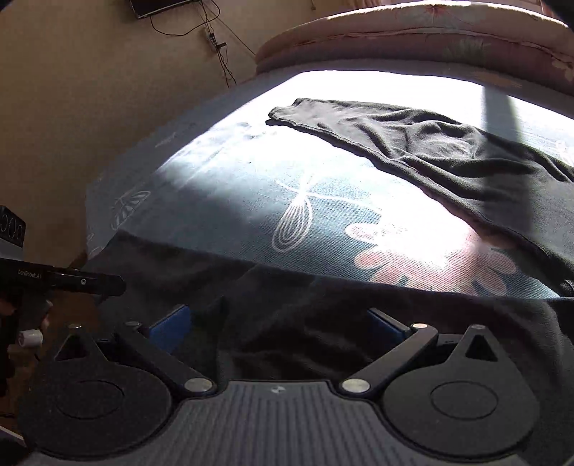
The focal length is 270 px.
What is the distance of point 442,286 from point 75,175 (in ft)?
5.514

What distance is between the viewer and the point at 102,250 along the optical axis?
14.46 inches

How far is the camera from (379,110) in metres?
0.368

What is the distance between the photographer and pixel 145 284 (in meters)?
0.271

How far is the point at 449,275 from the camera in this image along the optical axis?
6.42 inches

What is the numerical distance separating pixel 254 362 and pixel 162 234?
234mm

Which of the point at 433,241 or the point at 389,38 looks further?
the point at 389,38

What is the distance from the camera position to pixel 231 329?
0.190 meters

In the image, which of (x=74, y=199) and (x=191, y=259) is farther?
(x=74, y=199)

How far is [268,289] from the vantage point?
203 millimetres

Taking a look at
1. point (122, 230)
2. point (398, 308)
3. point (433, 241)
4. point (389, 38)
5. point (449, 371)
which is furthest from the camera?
point (389, 38)

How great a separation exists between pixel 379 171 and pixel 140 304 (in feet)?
0.964

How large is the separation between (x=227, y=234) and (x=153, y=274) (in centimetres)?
9.8

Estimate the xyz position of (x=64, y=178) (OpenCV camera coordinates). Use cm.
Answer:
(-122.0, -39.0, 112.0)

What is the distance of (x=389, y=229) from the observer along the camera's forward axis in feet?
0.695

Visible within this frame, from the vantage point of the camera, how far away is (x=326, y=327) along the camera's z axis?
0.166 metres

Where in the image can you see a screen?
(157,3)

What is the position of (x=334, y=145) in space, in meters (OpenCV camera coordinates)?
(0.073, -0.136, 0.333)
